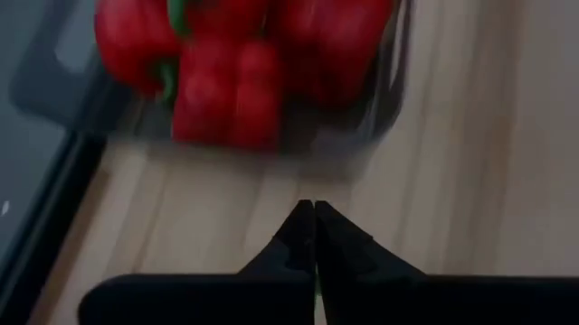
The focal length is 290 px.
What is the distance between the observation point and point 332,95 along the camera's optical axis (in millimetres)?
174

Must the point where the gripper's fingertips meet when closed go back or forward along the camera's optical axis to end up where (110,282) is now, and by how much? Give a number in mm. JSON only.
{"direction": "back", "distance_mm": 74}

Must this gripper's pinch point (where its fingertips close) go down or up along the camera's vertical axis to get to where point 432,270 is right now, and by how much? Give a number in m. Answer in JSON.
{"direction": "down", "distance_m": 0.038}

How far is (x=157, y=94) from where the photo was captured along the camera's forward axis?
18.6 centimetres

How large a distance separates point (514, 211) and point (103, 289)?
0.191 m

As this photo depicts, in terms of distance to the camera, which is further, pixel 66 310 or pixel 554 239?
pixel 66 310

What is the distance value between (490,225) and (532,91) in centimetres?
8.8

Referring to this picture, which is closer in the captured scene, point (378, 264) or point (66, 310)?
point (378, 264)

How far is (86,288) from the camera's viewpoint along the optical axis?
0.196 metres

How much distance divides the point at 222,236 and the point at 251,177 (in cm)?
4.2

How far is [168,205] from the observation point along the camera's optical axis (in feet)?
0.662

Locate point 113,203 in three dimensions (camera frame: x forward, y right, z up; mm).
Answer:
(211, -130, -28)

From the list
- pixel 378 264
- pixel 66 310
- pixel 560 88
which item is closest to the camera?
pixel 378 264

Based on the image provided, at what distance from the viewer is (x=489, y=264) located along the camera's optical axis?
15.4cm

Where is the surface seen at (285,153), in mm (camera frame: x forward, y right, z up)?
(196, -4, 8)

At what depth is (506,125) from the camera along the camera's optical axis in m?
0.173

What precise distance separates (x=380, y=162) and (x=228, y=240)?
4.24 inches

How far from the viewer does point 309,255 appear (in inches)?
2.58

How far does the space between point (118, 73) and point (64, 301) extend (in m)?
0.157

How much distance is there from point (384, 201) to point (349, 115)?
61mm

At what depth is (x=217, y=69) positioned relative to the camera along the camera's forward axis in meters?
0.129

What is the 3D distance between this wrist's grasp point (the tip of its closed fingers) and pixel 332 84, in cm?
8.6

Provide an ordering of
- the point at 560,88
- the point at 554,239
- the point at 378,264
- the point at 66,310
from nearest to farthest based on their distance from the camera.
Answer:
1. the point at 378,264
2. the point at 554,239
3. the point at 560,88
4. the point at 66,310

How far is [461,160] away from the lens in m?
0.172

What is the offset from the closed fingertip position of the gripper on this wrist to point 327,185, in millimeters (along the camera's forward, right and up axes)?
(74, 12, 6)

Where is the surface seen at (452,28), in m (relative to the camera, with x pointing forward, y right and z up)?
(0.199, 0.110, 0.094)

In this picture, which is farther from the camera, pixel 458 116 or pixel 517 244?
pixel 458 116
